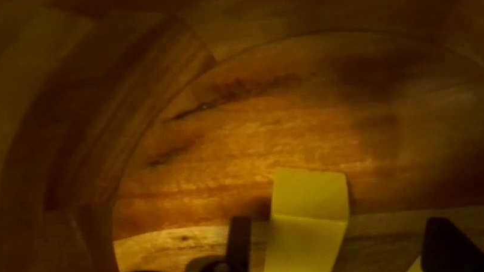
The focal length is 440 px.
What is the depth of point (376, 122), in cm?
16.9
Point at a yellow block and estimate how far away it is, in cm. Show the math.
Position in the image: (310, 197)
Edges: (270, 229), (343, 237)
Size in pixels = √((343 - 270)² + (237 - 229)²) = 73 px
True size ≈ 2.8 cm
Depth = focal length · true size / size in pixels = 440 · 2.8 / 73 = 16.9 cm
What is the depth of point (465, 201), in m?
0.182
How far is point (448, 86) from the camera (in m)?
0.159
